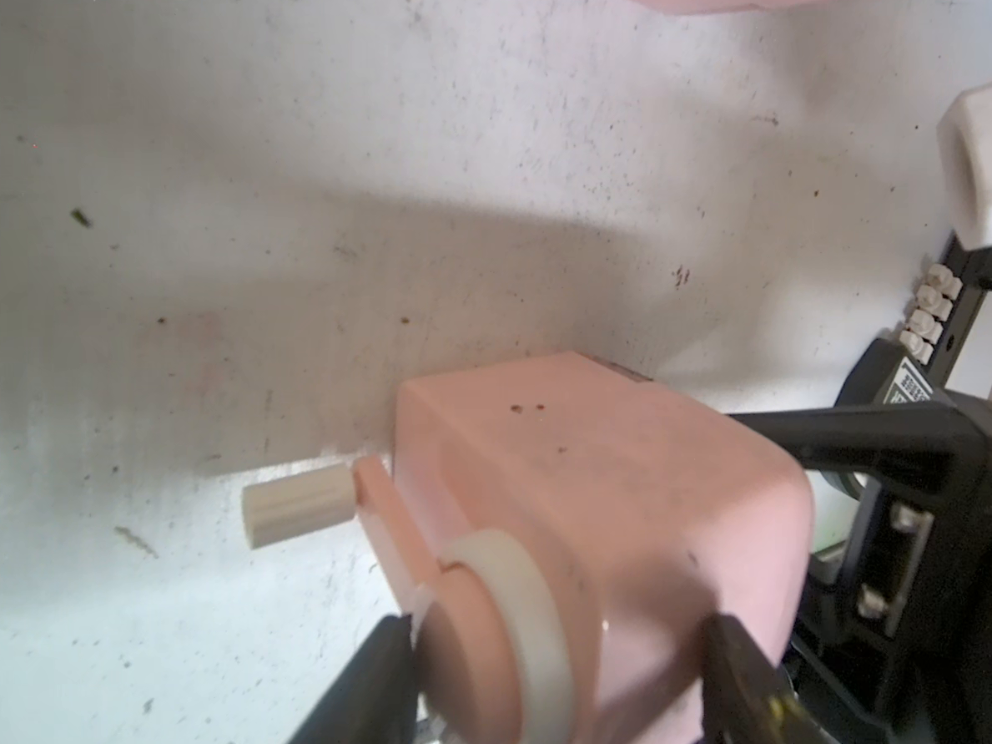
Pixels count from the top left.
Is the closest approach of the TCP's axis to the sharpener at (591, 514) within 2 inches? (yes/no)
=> yes
